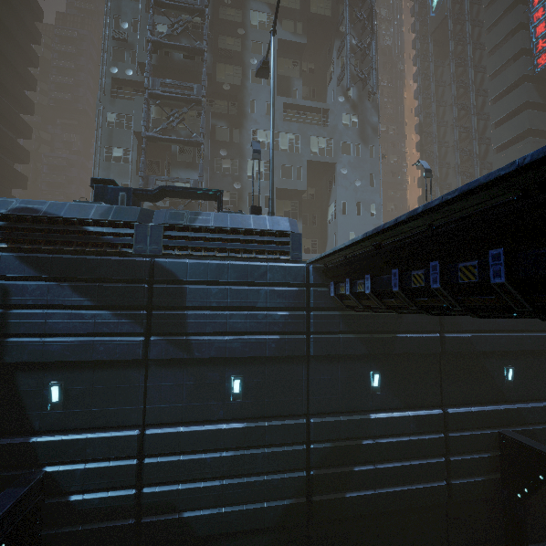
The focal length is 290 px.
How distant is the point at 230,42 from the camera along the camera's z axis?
27677 mm

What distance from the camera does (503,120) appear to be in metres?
33.3

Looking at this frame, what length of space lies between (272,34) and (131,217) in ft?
42.7

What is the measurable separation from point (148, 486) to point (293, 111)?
101 feet

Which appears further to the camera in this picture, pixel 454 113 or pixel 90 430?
pixel 454 113

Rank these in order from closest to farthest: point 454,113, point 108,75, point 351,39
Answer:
point 108,75 < point 351,39 < point 454,113

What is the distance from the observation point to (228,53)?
27064 mm

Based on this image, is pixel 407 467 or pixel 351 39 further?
pixel 351 39

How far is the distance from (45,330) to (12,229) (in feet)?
12.7

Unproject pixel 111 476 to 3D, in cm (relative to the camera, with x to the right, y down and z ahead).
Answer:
(-536, 676, 965)

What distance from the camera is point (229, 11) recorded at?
92.0 feet

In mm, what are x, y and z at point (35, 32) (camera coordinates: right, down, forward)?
(-27785, -28099, 34633)

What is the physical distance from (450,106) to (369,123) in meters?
20.5

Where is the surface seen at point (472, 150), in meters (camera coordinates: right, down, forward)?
(25.01, -15.36, 36.71)

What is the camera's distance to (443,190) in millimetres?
41224

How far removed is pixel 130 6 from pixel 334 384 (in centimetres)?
3493

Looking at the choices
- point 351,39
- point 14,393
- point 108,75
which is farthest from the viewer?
point 351,39

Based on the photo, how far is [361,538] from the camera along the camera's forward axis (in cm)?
1120

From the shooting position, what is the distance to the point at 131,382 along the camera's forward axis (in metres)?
10.3

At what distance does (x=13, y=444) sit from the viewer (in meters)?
9.23

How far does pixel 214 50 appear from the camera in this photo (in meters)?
27.2

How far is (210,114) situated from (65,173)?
4045 cm

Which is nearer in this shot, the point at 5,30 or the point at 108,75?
the point at 108,75
